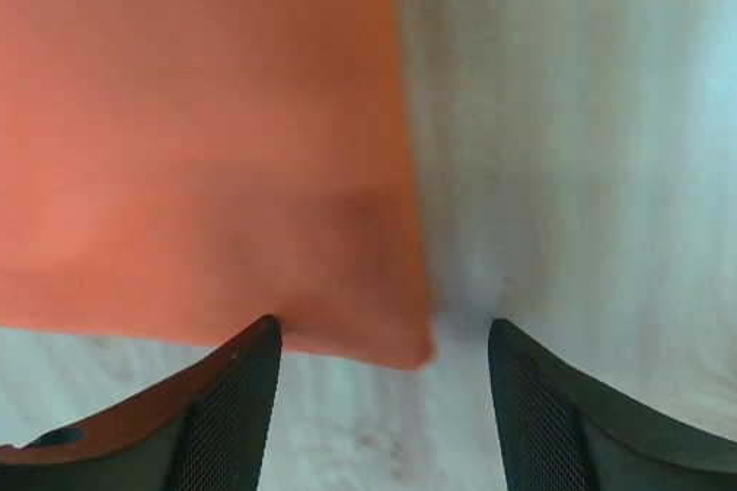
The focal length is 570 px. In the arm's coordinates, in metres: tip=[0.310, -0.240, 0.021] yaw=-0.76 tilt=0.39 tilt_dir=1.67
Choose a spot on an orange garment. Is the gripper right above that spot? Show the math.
Orange garment: pixel (160, 143)
Spot straight below the gripper: (391, 320)
Gap right in the picture ≈ -0.060 m
Gap up in the picture ≈ 0.044 m
Picture right, in the arm's axes = (cos(yaw), sin(yaw)) = (cos(-0.76), sin(-0.76)) = (0.725, -0.689)
Picture up, in the arm's axes = (-sin(yaw), cos(yaw)) = (0.689, 0.725)
Move = gap right · picture right + gap up · picture up = -0.060 · (0.725, -0.689) + 0.044 · (0.689, 0.725) = (-0.013, 0.073) m
Target = tip + move = (0.310, -0.240) + (-0.013, 0.073) = (0.297, -0.167) m
Distance to move = √((-0.013)² + 0.073²) = 0.074 m
Lined up (within 0.02 m)? 0.074 ≥ 0.02, so no
